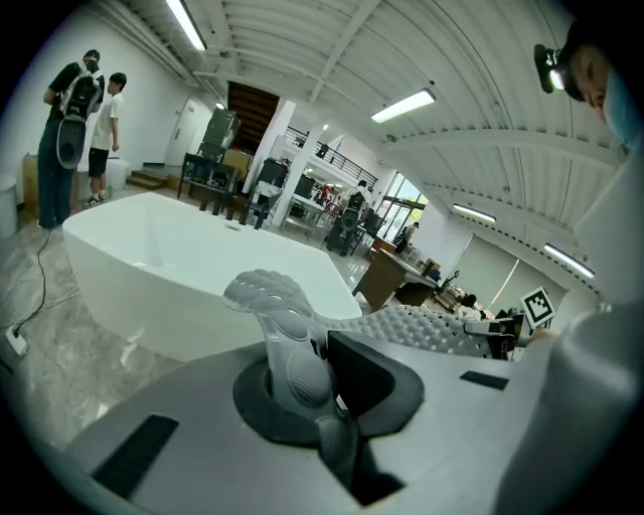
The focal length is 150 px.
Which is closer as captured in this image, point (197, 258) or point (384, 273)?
point (197, 258)

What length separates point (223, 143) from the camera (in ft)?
8.00

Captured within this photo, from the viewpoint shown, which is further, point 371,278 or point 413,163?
point 413,163

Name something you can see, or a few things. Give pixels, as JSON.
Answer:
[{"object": "bathtub", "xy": [152, 262]}]

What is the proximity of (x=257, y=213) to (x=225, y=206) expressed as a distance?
2.950 ft

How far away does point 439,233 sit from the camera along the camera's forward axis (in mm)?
4527

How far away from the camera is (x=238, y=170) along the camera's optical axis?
102.16 inches

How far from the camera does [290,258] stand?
89.4 centimetres

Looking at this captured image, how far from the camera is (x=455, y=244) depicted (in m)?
4.01

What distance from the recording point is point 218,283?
445 mm

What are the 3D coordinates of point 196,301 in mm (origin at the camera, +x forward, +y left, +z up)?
(386, 397, -142)

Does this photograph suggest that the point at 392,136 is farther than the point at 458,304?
No

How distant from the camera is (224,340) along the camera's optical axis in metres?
0.49

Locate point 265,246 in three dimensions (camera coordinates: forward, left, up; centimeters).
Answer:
(86.8, 34.3, 5.5)

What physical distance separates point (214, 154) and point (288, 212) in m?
1.98

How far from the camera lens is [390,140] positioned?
2.19 m

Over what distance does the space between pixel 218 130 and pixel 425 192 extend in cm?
554.9

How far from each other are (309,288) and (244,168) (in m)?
3.12
